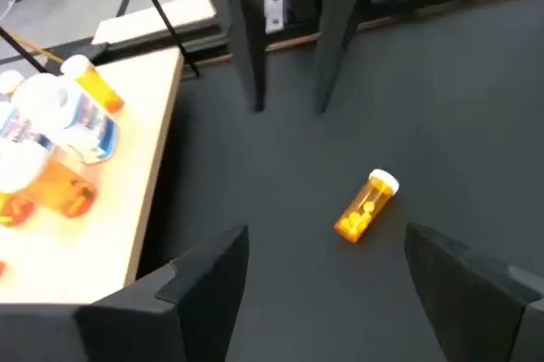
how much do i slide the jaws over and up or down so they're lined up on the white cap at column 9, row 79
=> Along its own axes, the gripper should go toward the white cap at column 9, row 79 by 31.8 centimetres left and 4.3 centimetres up.
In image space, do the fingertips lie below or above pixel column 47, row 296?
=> The fingertips appear above pixel column 47, row 296 in the image.
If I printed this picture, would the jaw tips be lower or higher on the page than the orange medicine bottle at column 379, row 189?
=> In the picture, the jaw tips appear lower than the orange medicine bottle at column 379, row 189.
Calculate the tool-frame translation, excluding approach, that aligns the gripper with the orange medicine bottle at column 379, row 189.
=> The sideways and vertical offset from the gripper's axis to the orange medicine bottle at column 379, row 189 is 5.9 centimetres right and 4.2 centimetres down.
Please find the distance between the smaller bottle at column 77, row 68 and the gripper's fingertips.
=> The smaller bottle at column 77, row 68 is located 34.8 centimetres from the end effector's fingertips.
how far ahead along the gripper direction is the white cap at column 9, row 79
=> The approach depth from the fingertips to the white cap at column 9, row 79 is about 26.6 centimetres.
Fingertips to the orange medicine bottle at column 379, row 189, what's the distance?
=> Measured from the fingertips, the orange medicine bottle at column 379, row 189 is 17.5 centimetres away.
